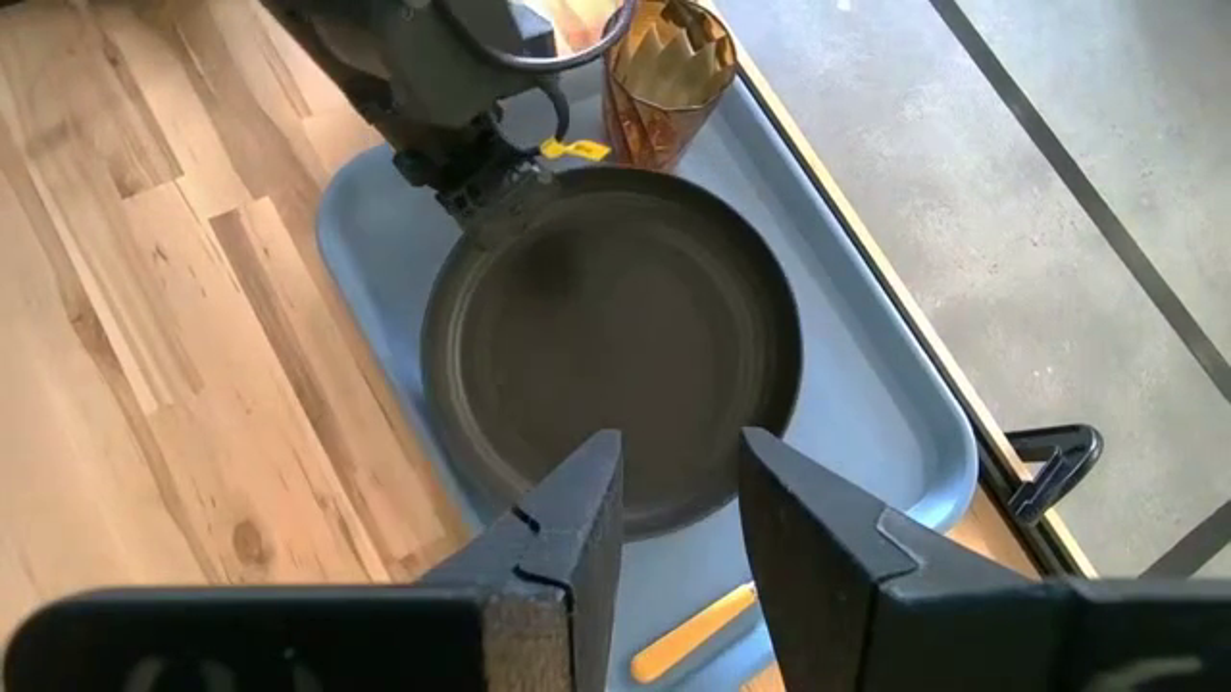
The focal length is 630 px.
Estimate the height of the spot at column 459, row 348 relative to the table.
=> 0.022 metres
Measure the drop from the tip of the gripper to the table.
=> 0.342 metres
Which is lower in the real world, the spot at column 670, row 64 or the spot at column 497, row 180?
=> the spot at column 670, row 64
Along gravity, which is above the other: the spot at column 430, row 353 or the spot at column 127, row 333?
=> the spot at column 430, row 353
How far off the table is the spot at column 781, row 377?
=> 0.032 metres
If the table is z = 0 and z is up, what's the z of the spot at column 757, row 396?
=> 0.022 metres
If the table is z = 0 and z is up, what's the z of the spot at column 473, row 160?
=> 0.134 metres
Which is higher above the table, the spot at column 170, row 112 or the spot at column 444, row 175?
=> the spot at column 444, row 175
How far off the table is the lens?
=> 0.450 metres
